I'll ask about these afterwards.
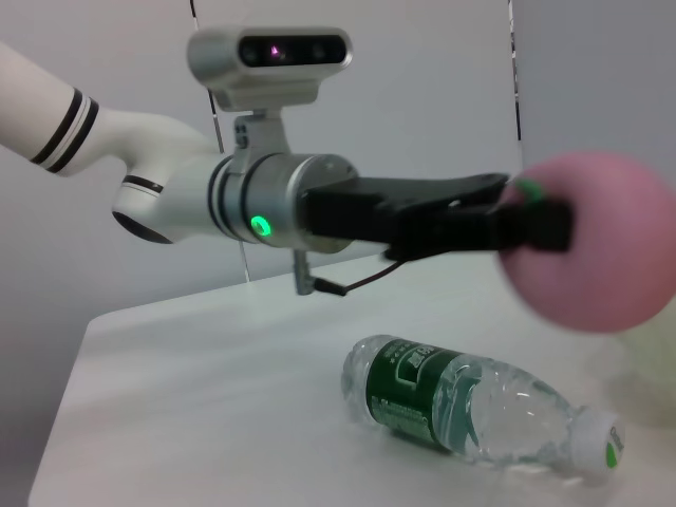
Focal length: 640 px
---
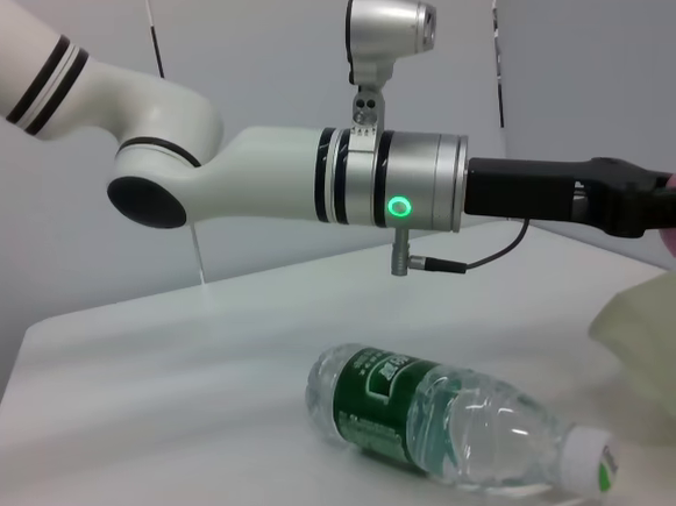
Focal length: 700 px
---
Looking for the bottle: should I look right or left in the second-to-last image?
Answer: right
